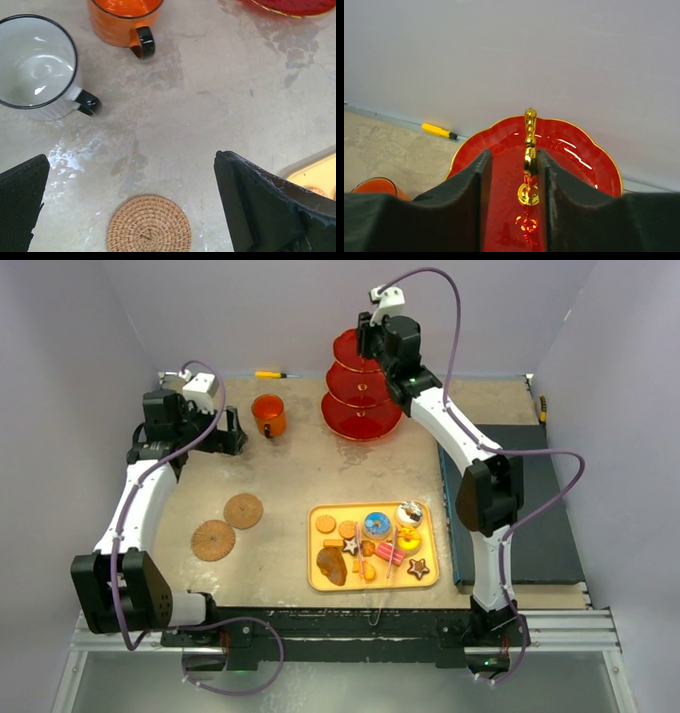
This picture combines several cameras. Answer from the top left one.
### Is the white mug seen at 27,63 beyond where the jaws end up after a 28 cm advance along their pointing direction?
no

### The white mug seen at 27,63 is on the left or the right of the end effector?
left

